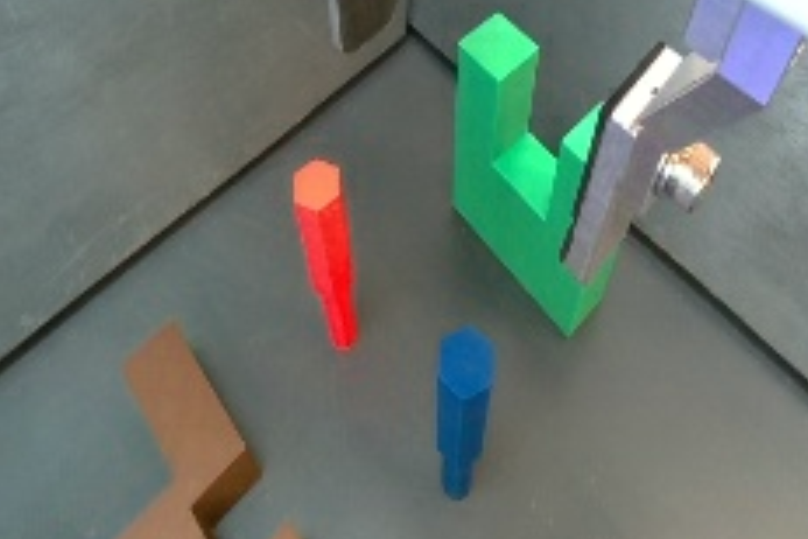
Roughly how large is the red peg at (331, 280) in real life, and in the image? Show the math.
Physical span ≈ 9.8 cm
Endpoints: (312, 163), (343, 349)
Span in the image = √((343 − 312)² + (349 − 163)²) = 189 px
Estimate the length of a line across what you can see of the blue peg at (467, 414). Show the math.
Physical span ≈ 1.9 cm
Endpoints: (437, 413), (486, 416)
Span in the image = √((486 − 437)² + (416 − 413)²) = 49 px
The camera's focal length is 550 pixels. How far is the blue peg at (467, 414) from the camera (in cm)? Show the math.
Distance from the camera = focal length × physical span / span in the image = 550 × 1.9 / 49 = 21.3 cm
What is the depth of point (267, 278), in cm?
33.4
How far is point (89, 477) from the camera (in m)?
0.278
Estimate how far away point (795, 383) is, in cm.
30.5
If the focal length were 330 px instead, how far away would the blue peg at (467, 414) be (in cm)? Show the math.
Distance from the camera = focal length × physical span / span in the image = 330 × 1.9 / 49 = 12.8 cm
